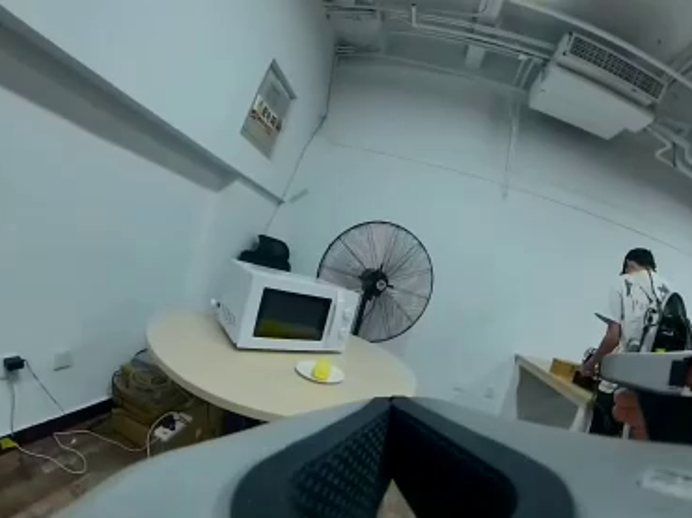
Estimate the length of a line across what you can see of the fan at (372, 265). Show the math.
Real size ≈ 74.5 cm
Endpoints: (350, 229), (411, 326)
Apparent size = sqrt((411 - 350)^2 + (326 - 229)^2) = 115 px
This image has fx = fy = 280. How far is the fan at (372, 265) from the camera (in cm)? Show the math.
Distance from the camera = focal length * real size / apparent size = 280 * 74.5 / 115 = 181.4 cm
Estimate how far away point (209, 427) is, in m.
1.32
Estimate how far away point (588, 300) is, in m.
2.17
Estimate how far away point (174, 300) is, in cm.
149.9
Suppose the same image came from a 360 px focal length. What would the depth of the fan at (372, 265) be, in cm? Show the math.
Distance from the camera = focal length * real size / apparent size = 360 * 74.5 / 115 = 233.2 cm
